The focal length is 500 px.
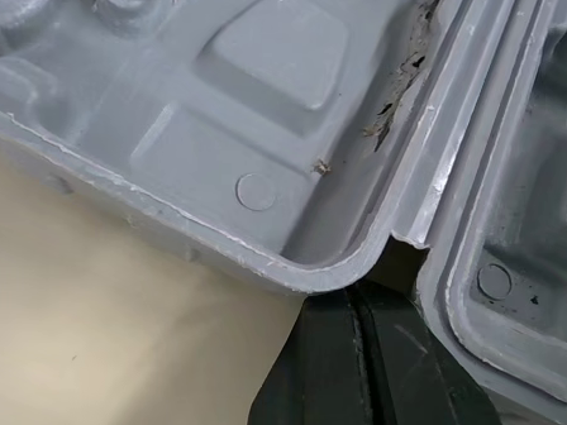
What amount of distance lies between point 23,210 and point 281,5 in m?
0.070

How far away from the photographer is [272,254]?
0.078m

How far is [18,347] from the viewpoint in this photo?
0.087m

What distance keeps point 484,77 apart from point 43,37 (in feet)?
0.276

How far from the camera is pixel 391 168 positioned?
86 mm

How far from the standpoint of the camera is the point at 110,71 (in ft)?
0.340

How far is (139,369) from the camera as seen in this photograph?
0.291 feet

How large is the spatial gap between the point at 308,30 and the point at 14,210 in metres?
0.072

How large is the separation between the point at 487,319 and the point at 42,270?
0.080 meters

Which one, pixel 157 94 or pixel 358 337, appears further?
pixel 157 94

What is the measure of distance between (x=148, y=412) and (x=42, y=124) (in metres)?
0.052

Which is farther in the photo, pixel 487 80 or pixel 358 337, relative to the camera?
pixel 487 80

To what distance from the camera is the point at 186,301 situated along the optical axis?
0.309 feet

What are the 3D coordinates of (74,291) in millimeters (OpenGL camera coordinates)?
(-39, -15, -93)

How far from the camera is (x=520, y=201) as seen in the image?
0.111 m

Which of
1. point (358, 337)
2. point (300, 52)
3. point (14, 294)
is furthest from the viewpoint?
point (300, 52)

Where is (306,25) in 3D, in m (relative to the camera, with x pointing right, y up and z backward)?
(0.006, 0.042, -0.115)

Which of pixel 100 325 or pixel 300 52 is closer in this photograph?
pixel 100 325

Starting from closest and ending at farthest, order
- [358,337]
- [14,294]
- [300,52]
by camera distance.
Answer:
[358,337]
[14,294]
[300,52]

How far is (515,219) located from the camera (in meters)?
0.109

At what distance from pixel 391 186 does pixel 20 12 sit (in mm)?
71

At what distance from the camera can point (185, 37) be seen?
0.362ft

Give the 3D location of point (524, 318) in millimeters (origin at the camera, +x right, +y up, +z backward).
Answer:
(52, -23, -102)
